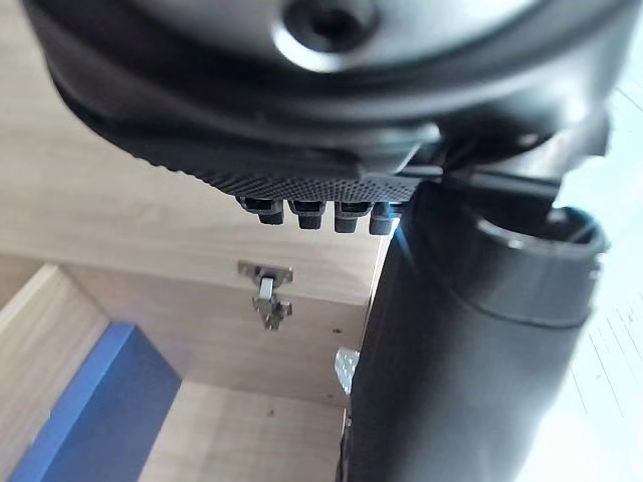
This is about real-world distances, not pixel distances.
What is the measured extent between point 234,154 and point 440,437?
6.5cm

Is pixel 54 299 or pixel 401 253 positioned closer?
pixel 401 253

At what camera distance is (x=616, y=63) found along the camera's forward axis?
39 mm

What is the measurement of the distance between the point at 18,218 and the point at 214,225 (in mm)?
215

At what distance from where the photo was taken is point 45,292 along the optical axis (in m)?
0.334

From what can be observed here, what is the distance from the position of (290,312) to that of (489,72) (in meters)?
0.328

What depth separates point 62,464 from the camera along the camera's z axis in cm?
34.3

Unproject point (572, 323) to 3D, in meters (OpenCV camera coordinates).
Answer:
(0.038, 0.011, 0.048)

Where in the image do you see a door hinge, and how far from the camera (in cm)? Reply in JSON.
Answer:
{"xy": [266, 297], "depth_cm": 31.6}

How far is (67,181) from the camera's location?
271mm

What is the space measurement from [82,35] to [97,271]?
1.261ft

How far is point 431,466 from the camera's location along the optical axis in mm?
61

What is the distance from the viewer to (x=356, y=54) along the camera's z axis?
40mm

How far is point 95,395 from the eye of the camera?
388 millimetres

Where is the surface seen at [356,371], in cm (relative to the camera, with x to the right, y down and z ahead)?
(0.6, 3.0, 8.0)

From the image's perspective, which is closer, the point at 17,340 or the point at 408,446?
the point at 408,446

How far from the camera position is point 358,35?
38mm

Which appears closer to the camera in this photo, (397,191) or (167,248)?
(397,191)
